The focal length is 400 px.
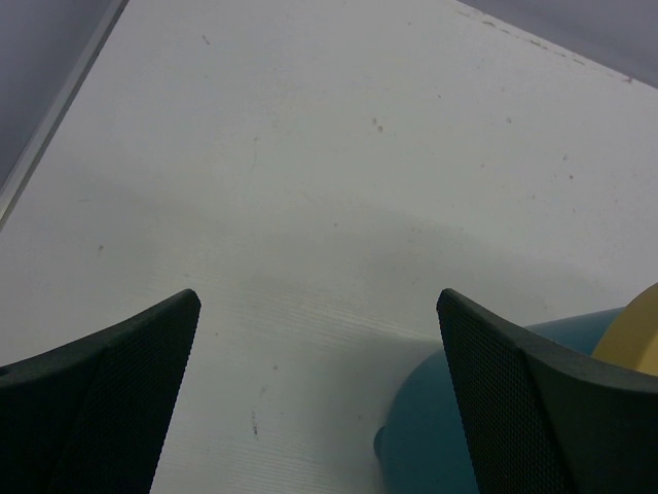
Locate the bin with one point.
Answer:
[432,437]

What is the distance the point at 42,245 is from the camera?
0.35 m

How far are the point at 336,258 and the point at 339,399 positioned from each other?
13.6 cm

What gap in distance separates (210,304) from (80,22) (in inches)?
12.96

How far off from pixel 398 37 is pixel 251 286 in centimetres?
36.4

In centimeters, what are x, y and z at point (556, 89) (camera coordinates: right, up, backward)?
(30.5, 22.2, -54.6)

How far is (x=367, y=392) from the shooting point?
0.38 m

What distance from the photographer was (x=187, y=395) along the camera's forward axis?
0.34m

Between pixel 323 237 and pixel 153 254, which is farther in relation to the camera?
pixel 323 237

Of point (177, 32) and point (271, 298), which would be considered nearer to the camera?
point (271, 298)

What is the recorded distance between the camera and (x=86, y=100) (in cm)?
39.2

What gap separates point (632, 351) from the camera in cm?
13.9

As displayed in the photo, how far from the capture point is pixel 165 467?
1.075ft

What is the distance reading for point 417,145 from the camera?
1.538ft

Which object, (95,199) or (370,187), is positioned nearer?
(95,199)

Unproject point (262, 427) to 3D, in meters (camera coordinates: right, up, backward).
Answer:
(-0.065, -0.157, -0.353)

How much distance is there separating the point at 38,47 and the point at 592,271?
0.65 meters

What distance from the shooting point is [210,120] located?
0.42 meters
